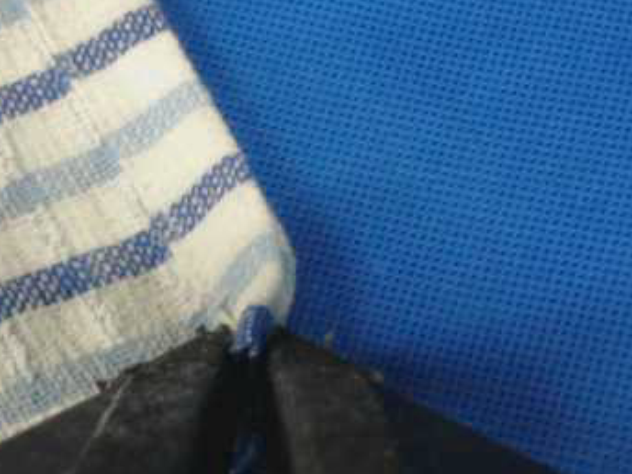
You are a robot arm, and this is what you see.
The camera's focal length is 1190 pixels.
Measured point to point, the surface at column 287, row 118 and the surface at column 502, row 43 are 4 cm apart.
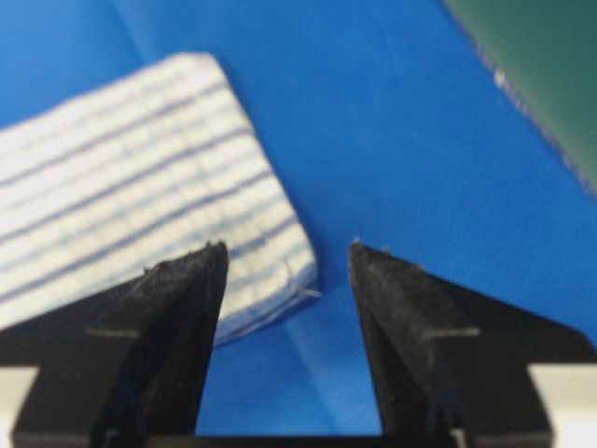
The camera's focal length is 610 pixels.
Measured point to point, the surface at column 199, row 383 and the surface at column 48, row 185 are 20 cm apart.
